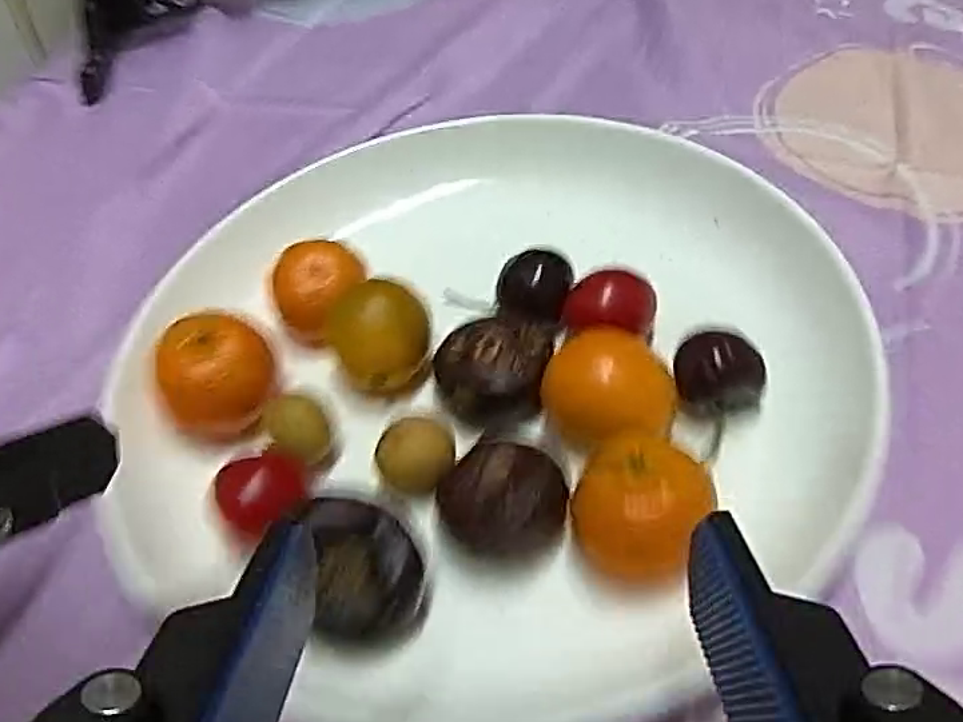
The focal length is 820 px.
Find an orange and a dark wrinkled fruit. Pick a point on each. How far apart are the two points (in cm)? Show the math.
Orange: pixel (644, 502), depth ≈ 20.5 cm
Dark wrinkled fruit: pixel (500, 495), depth ≈ 22.3 cm
Gap across the image ≈ 3.7 cm
Depth gap = 22.3 - 20.5 = 1.8 cm
Total distance = sqrt(gap across the image^2 + depth gap^2) = sqrt(3.7^2 + 1.8^2) = 4.1 cm
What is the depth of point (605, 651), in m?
0.208
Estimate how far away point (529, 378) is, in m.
0.256
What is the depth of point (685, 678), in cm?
17.5
